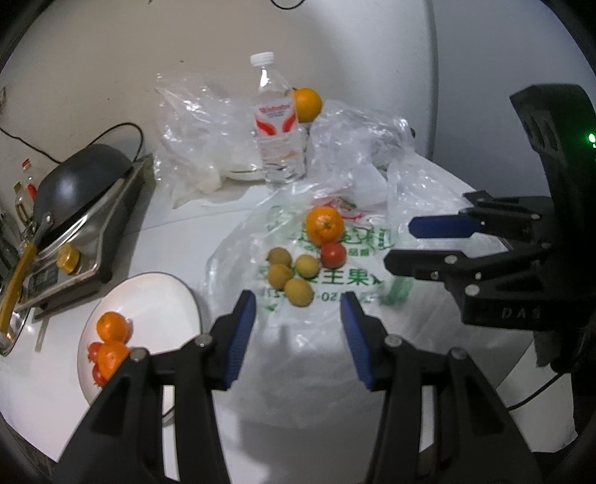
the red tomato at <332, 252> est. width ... 2.7 cm
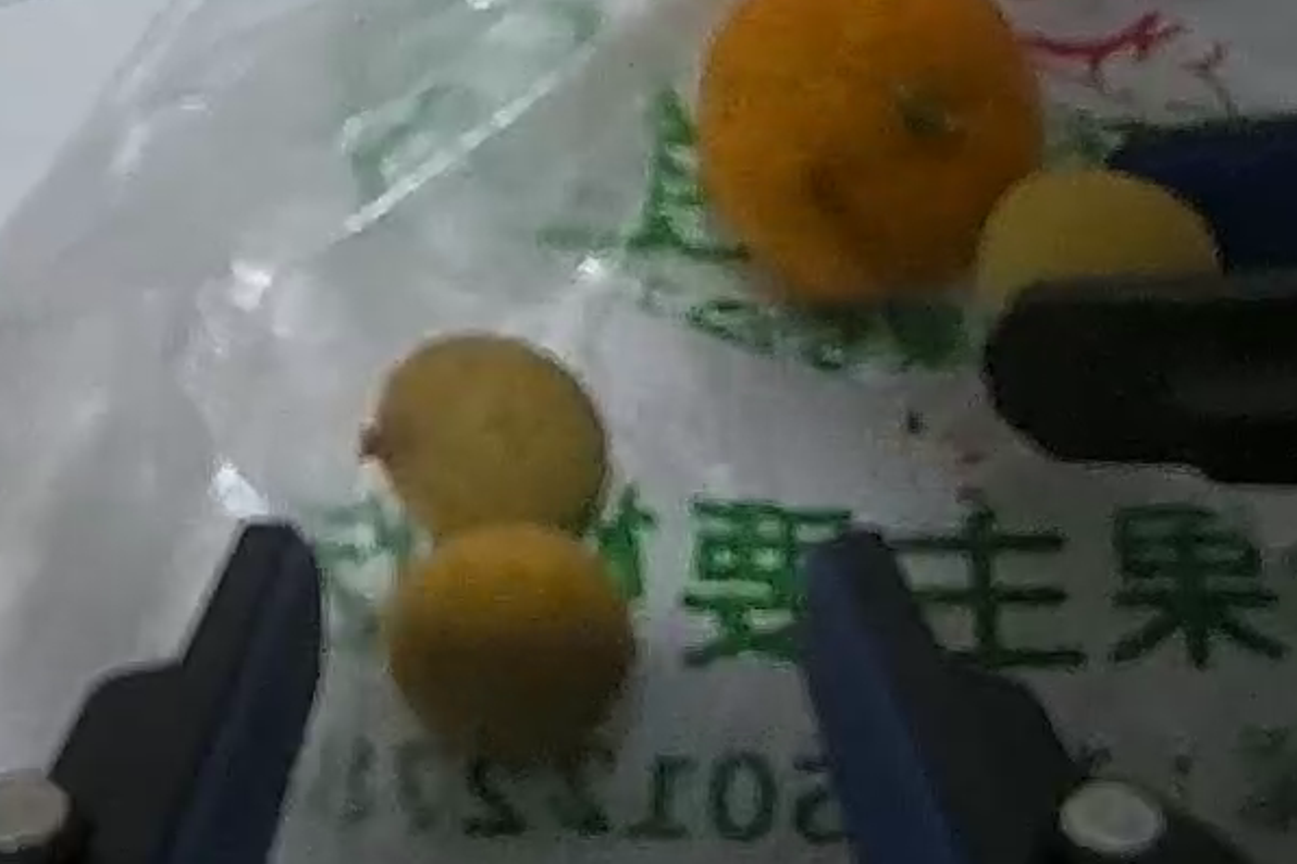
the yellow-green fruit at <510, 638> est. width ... 2.4 cm
